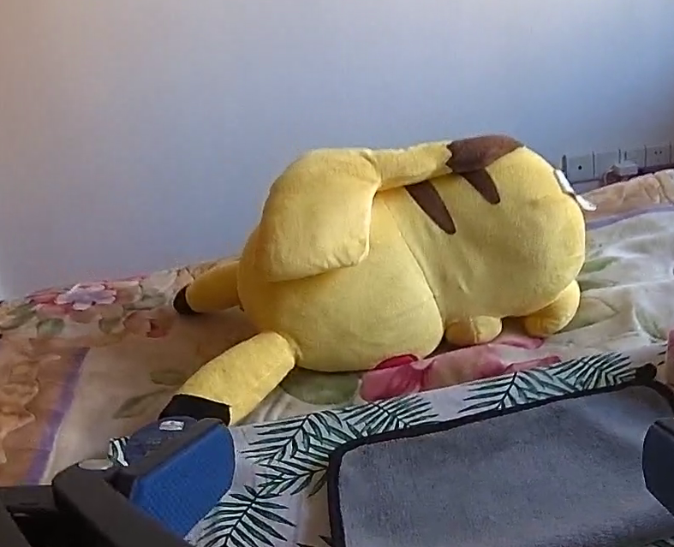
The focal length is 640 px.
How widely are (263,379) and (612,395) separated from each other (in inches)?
12.99

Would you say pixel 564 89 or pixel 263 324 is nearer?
pixel 263 324

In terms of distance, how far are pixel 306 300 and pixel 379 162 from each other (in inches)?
6.42

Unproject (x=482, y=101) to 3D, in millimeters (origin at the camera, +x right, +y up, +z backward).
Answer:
(375, 456, -1609)

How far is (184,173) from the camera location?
167.6cm

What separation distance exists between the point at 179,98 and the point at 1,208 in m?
0.646

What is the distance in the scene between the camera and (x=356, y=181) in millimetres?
645

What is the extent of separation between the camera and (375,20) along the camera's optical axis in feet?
5.001

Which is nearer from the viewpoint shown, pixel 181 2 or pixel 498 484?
pixel 498 484

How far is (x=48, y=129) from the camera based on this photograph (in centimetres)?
160.8

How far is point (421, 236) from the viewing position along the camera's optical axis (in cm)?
66.2

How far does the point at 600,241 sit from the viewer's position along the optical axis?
838 mm

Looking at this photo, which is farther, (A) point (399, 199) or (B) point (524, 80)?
(B) point (524, 80)

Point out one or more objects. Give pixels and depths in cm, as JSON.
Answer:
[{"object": "grey towel", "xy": [498, 490], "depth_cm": 44.4}, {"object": "yellow plush toy", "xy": [420, 258], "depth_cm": 65.9}, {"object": "leaf-print cloth", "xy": [275, 447], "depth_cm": 55.7}]

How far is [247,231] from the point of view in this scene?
175.2 cm

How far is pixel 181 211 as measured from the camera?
67.81 inches

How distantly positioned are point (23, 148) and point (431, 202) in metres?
1.405

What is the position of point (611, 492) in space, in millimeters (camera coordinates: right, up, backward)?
(191, -159, -407)
